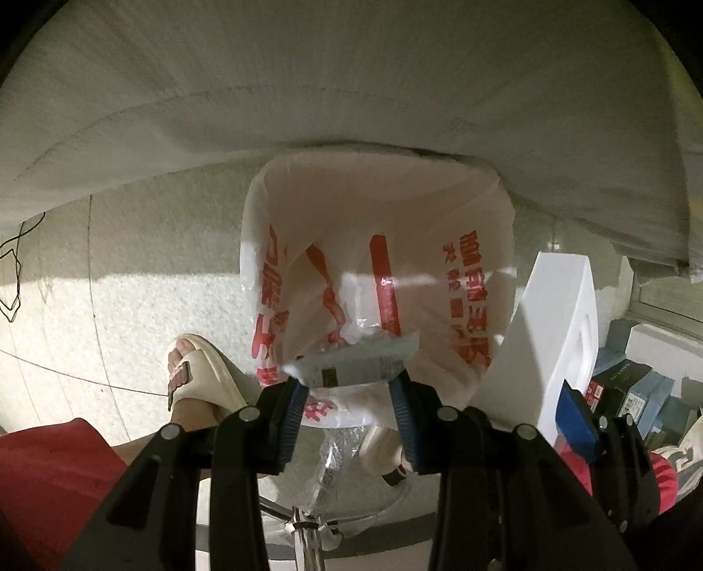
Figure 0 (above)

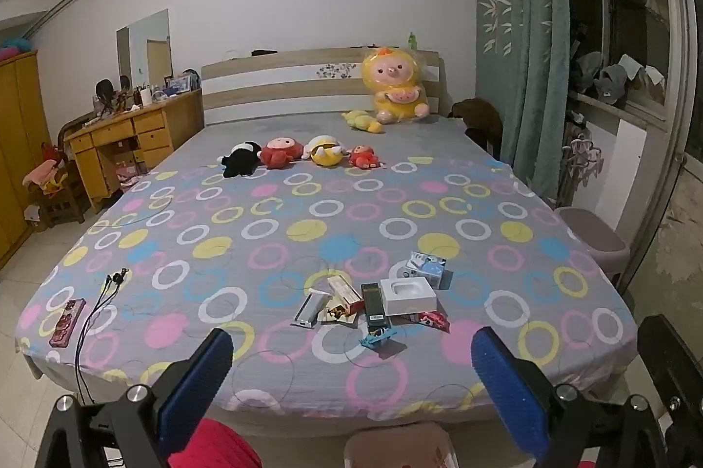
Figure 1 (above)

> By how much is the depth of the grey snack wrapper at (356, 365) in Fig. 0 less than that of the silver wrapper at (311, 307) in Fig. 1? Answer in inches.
19.0 inches.
